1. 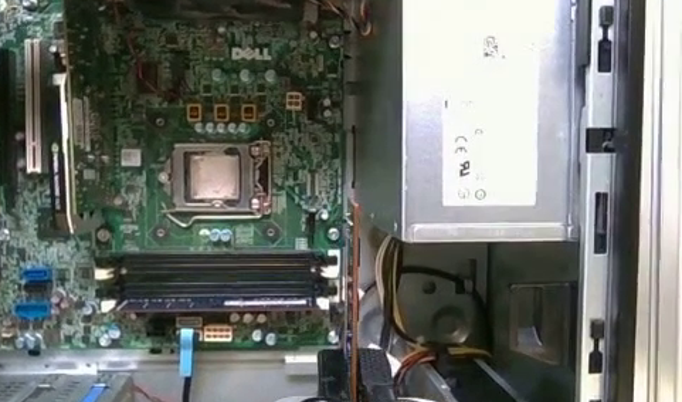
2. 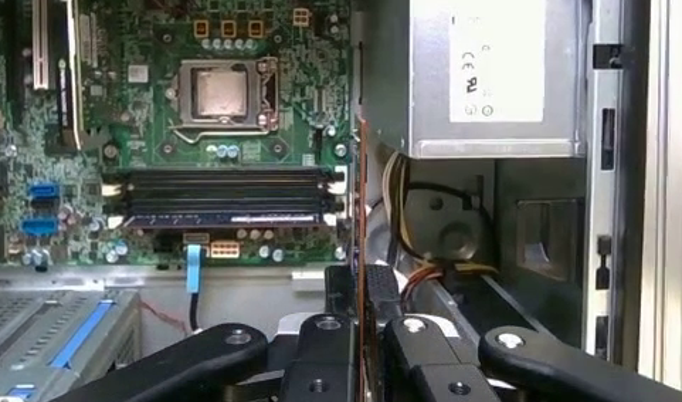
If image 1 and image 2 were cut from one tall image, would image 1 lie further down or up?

Up.

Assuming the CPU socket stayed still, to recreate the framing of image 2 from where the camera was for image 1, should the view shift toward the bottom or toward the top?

Toward the bottom.

